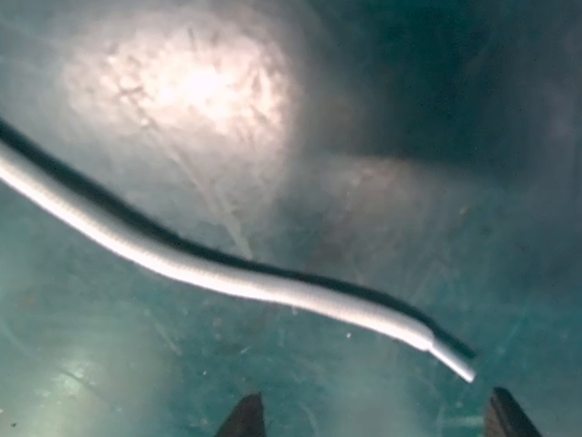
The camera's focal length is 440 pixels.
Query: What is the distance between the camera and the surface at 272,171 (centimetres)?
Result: Around 8.7 centimetres.
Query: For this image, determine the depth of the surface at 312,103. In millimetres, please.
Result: I'd estimate 75 millimetres.
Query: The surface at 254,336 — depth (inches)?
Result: That's 5.0 inches.
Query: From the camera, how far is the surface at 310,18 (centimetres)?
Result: About 6.5 centimetres.
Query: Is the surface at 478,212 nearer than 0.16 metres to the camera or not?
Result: yes
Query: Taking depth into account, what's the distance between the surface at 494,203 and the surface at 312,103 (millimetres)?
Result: ~40 millimetres
